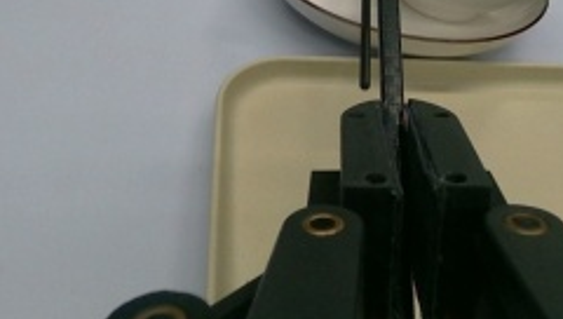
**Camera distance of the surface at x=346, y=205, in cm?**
7.6 centimetres from the camera.

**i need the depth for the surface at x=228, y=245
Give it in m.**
0.190 metres, roughly.

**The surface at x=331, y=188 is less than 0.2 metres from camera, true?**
Yes.

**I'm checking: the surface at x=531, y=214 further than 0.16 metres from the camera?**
No.

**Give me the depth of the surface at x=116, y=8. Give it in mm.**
Estimated at 294 millimetres.

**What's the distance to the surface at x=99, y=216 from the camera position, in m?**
Roughly 0.200 metres.

